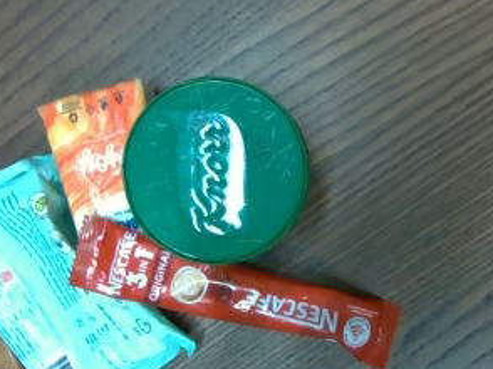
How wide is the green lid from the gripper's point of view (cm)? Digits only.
6.5
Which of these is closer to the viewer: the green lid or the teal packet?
green lid
